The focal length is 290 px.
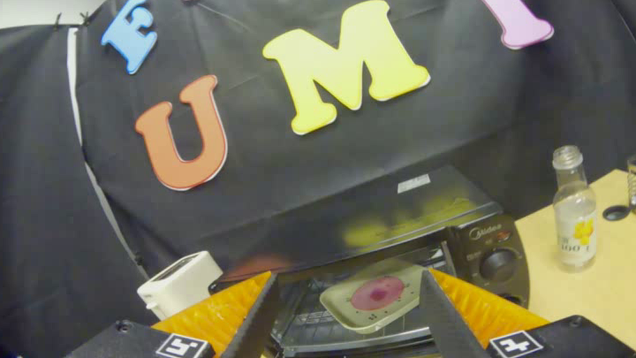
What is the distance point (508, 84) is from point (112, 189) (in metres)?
1.142

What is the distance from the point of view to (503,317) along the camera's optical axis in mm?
82

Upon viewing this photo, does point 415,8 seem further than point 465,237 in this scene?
Yes

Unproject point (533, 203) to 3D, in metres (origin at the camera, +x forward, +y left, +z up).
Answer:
(0.550, -0.527, -0.078)

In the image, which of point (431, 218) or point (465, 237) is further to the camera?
point (431, 218)

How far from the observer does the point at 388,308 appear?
33.5cm

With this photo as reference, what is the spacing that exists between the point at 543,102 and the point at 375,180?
1.578 feet

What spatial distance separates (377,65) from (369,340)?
0.613 metres

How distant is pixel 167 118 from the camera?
0.699 metres

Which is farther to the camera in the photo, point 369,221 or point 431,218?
point 369,221

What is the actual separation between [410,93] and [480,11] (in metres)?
0.329

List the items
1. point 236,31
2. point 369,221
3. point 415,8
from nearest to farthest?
point 369,221 → point 415,8 → point 236,31

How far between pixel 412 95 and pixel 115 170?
2.866 ft

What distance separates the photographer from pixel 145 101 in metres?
0.700

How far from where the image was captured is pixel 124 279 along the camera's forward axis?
0.717 meters

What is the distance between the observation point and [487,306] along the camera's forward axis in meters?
0.095

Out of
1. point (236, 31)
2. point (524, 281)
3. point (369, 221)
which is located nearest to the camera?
point (524, 281)

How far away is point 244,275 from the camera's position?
1.070ft

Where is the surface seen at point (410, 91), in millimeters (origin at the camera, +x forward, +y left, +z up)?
(589, -207, 225)

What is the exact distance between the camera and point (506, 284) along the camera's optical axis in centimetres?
21.9

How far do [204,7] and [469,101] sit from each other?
31.17 inches

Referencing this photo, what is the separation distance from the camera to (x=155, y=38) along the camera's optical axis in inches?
26.55

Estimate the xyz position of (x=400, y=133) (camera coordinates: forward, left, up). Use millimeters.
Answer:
(609, -185, 117)
